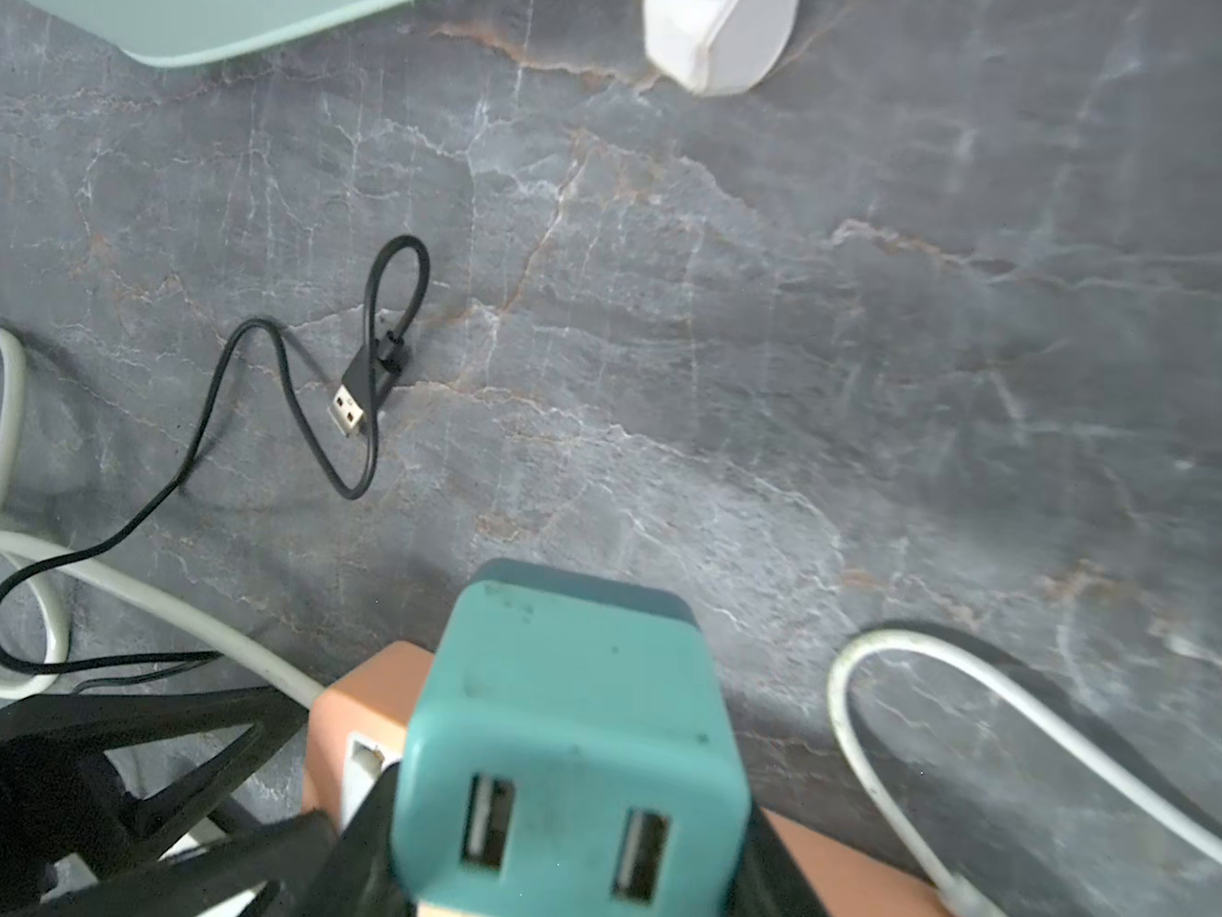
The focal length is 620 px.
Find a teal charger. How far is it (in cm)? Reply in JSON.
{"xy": [570, 783], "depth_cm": 6.7}
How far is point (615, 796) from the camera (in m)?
0.067
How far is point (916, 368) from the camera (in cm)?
13.1
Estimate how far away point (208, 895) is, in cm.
14.2
